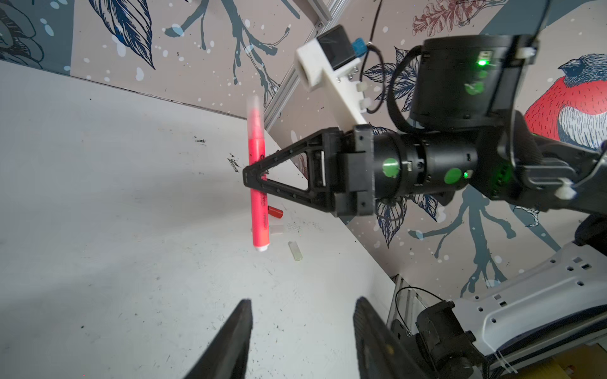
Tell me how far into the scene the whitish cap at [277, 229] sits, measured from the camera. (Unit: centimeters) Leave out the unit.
46.4
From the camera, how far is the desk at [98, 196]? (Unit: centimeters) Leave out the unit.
28.0
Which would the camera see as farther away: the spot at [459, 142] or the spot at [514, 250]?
spot at [514, 250]
